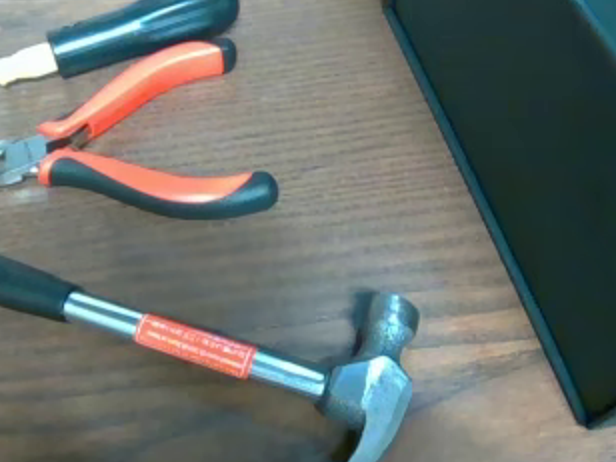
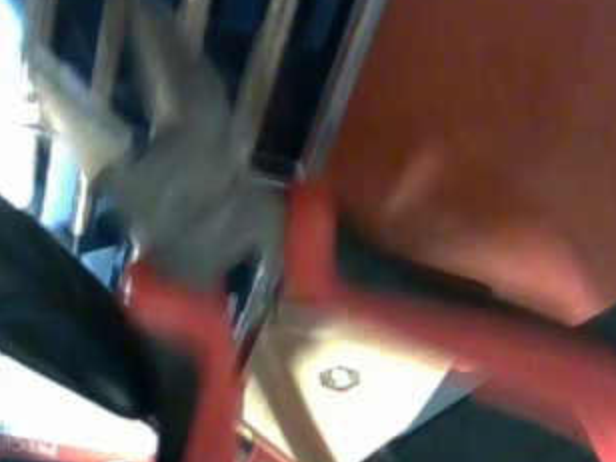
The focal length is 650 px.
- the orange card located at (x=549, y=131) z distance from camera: 99 mm.
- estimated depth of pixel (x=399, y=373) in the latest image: 119 mm.
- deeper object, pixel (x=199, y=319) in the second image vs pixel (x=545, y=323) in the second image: Pixel (x=545, y=323) in the second image.
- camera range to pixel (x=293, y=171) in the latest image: 101 mm.
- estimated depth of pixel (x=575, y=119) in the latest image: 98 mm.
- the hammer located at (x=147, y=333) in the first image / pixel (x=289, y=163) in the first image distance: 85 mm.
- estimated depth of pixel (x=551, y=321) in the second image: 109 mm.
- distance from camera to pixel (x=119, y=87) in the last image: 92 mm.
